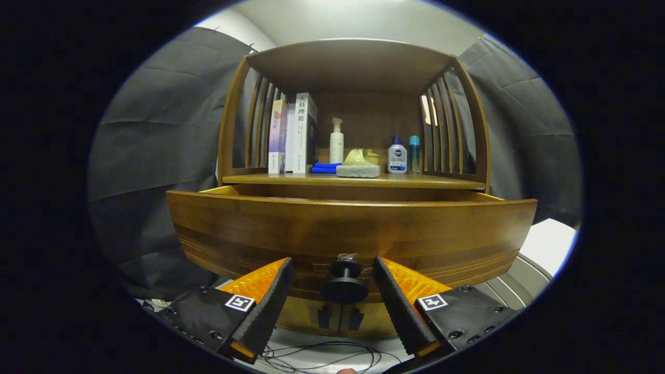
What depth would a depth sensor at the camera report for the countertop at pixel (437, 182)? Round it. Answer: approx. 10 inches
What is the depth value of the drawer knob at pixel (345, 283)? Round it. Answer: approx. 4 inches
Report the depth value at the spot at pixel (379, 236). Round it. Answer: approx. 5 inches
What is the distance between the camera and the spot at pixel (231, 105)? Round it. Answer: approx. 11 inches
Estimate the distance between the camera and the spot at pixel (390, 136). Round it. Answer: approx. 20 inches
In three-dimensional space, how far apart are the drawer knob at pixel (345, 283) and the countertop at pixel (437, 182)? Round it. Answer: approx. 10 inches
Between the spot at pixel (314, 261) and the spot at pixel (402, 269), what's closest to the camera? Answer: the spot at pixel (402, 269)
